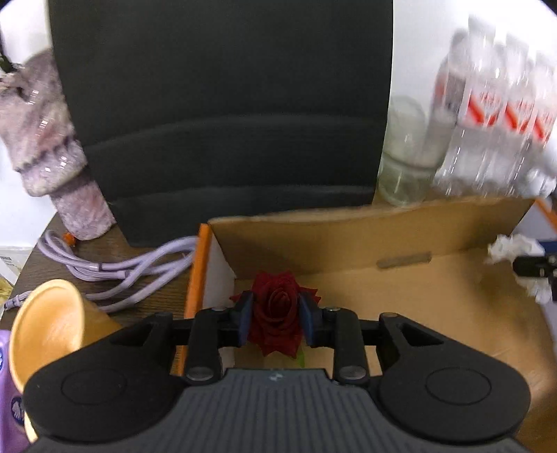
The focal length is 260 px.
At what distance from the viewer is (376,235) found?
0.19 metres

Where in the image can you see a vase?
(48,146)

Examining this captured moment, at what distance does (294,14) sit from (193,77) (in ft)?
0.25

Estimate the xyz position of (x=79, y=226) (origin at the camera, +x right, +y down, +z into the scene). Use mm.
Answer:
(-250, -10, 259)

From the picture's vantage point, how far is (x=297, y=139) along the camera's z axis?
6.94 inches

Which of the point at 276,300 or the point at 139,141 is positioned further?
the point at 139,141

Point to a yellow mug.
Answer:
[48,330]

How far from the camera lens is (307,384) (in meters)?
0.06

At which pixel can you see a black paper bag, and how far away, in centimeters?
[219, 104], 15.9 centimeters

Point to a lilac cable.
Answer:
(115, 264)

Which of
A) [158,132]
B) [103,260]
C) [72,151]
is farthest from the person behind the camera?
[103,260]

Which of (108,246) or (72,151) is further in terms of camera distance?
(108,246)

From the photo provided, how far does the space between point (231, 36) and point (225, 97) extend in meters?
0.04

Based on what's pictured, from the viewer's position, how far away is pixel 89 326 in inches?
5.05

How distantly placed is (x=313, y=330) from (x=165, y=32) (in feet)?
0.62

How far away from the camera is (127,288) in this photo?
0.21 meters

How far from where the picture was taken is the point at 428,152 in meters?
0.24

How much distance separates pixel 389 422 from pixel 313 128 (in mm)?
171

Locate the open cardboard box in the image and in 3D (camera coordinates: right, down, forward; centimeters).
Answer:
(348,244), at (5.5, 0.8, 19.6)

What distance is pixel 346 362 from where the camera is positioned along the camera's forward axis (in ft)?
0.21

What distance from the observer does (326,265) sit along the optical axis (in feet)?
0.69

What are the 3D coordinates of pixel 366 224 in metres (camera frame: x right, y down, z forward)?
(0.065, -0.007, 0.182)
